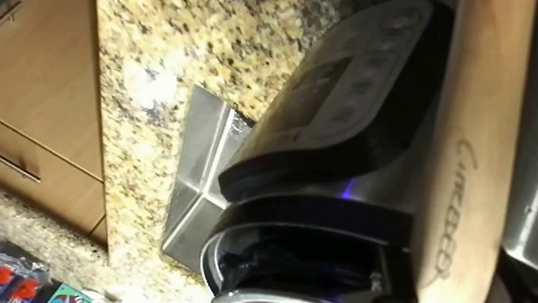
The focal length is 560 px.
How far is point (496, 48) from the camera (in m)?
0.14
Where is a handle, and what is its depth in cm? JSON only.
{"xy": [460, 213], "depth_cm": 14.6}
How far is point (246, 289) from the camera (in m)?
0.24
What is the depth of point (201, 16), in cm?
42.9
